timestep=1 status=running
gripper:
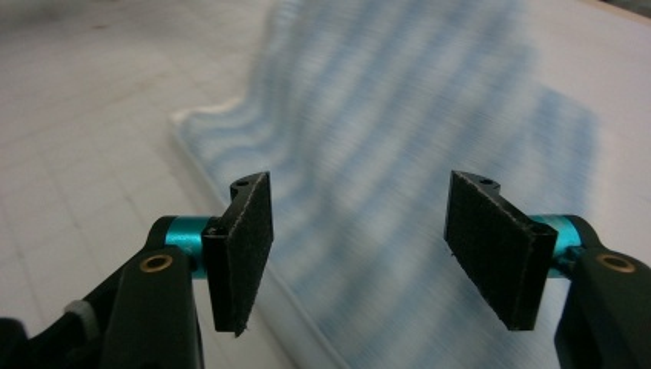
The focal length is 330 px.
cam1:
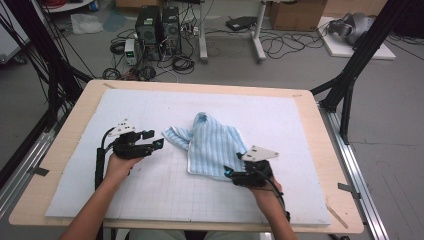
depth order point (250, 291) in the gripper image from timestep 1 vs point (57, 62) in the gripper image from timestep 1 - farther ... point (57, 62) in the gripper image from timestep 1
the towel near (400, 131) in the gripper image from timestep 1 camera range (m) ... 0.198
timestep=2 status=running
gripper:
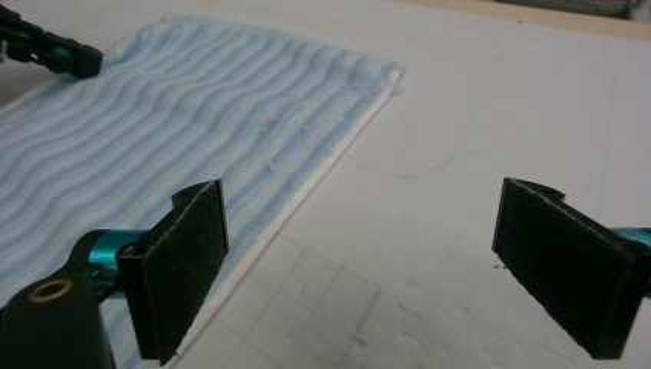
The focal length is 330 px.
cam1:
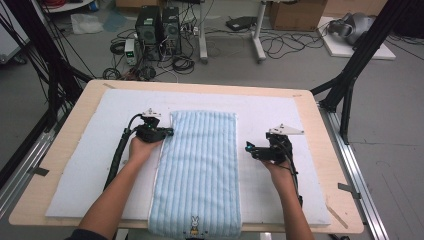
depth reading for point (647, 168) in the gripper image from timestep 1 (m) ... 0.187
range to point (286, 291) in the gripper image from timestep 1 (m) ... 0.141
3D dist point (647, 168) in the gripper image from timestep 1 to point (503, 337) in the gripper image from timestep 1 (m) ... 0.142
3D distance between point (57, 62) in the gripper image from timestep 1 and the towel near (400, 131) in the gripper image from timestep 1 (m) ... 0.244
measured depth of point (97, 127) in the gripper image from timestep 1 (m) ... 0.197
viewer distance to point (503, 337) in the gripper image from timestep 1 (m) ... 0.131
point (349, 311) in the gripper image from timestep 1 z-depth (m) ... 0.136
